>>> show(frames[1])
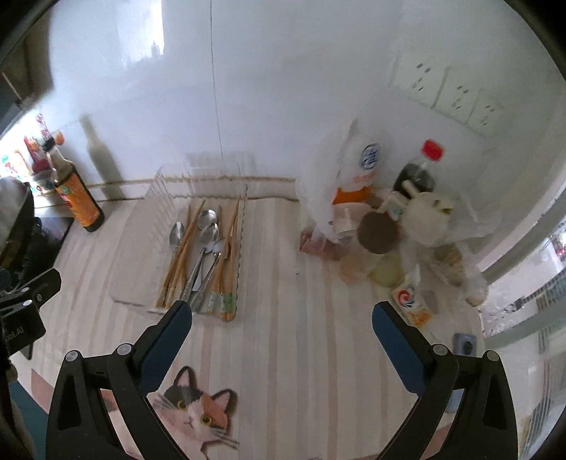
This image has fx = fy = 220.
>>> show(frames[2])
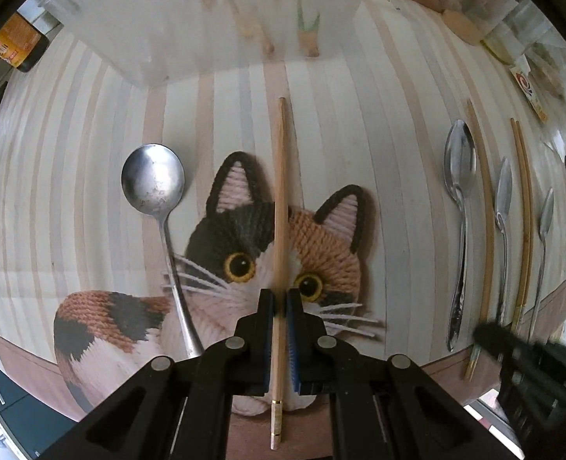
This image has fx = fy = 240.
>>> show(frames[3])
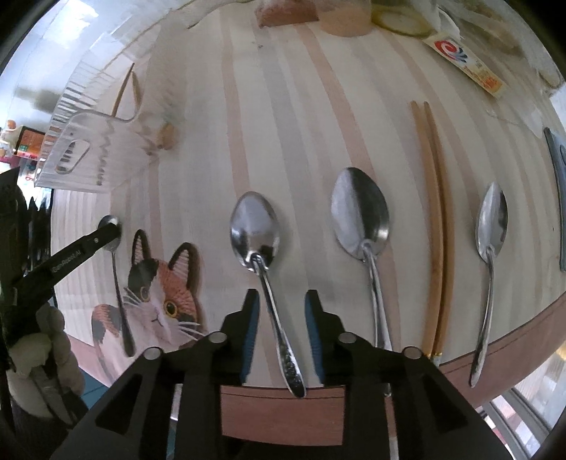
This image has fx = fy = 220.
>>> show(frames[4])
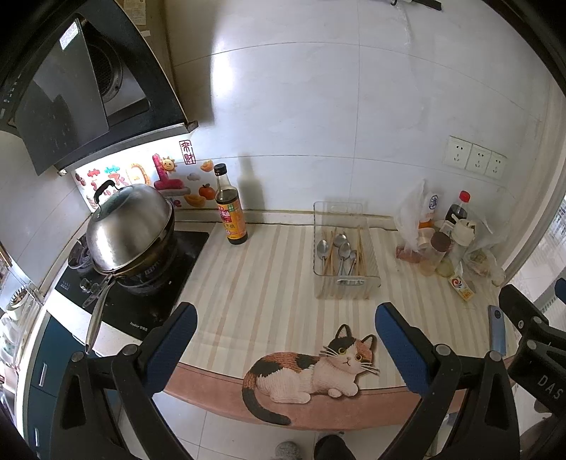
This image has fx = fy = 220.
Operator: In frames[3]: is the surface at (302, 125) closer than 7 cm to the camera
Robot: No.
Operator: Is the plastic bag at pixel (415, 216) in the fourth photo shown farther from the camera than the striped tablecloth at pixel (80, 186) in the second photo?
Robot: Yes.
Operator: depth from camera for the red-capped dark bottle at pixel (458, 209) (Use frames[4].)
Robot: 43.5 cm.
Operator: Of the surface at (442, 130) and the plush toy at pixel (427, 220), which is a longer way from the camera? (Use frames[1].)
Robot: The surface at (442, 130).
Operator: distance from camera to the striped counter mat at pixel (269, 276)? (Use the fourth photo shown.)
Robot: 54.3 cm.
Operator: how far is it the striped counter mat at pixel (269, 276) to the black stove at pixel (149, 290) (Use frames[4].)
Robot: 34.2 cm.
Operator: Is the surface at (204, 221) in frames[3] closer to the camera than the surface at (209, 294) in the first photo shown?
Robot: Yes.
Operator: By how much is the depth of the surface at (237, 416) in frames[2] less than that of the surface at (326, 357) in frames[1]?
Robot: 15.3 cm.
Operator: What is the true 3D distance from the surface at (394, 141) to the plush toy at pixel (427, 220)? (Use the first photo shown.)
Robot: 17.1 cm.
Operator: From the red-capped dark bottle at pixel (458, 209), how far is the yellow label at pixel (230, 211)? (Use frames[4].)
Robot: 60.8 cm.
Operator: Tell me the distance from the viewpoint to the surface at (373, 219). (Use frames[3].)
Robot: 11.7 cm.
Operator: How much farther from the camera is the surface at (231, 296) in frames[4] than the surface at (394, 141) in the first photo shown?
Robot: 19.5 cm.
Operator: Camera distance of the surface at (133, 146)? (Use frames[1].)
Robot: 31.3 cm.
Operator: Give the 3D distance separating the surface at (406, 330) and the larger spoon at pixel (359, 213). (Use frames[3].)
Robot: 8.4 cm.
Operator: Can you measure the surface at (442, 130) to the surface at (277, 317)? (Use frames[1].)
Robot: 42.2 cm.
